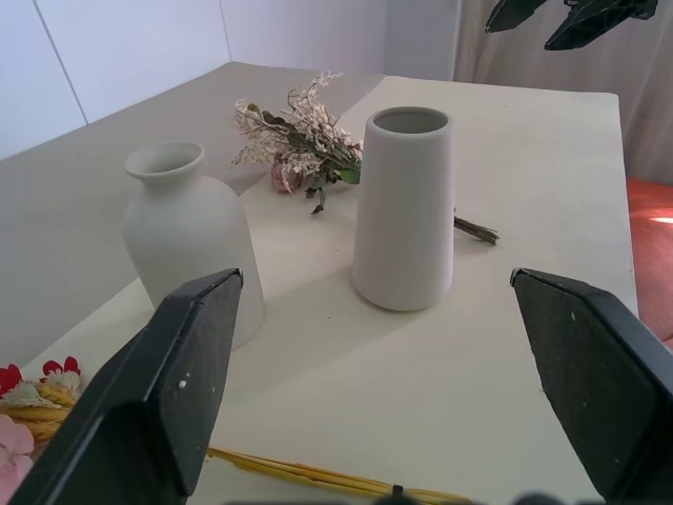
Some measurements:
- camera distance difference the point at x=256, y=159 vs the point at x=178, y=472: 45 centimeters
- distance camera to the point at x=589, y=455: 7 centimeters
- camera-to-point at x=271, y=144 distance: 45 centimeters
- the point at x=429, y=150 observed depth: 25 centimeters
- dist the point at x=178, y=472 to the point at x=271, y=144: 42 centimeters
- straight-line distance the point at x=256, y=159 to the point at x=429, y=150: 31 centimeters
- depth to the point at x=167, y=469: 6 centimeters
